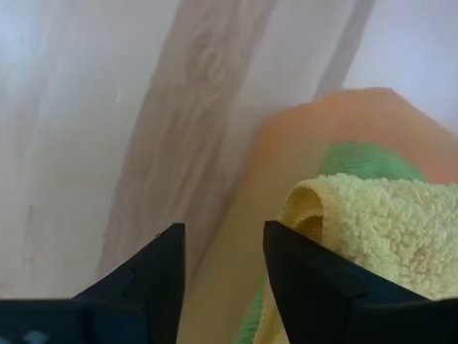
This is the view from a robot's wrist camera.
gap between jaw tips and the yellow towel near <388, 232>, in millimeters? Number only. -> 49
